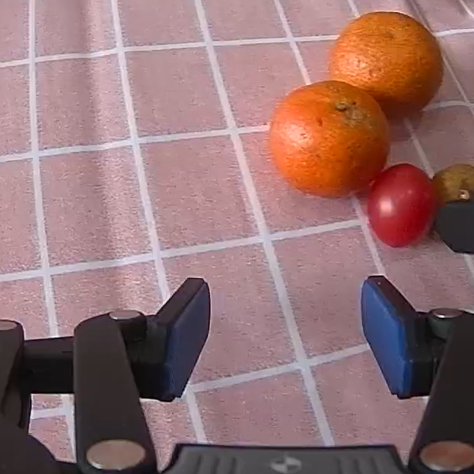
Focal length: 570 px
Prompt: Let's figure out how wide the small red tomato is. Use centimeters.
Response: 2.5 centimeters

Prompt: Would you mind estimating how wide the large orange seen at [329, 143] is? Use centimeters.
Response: 4.3 centimeters

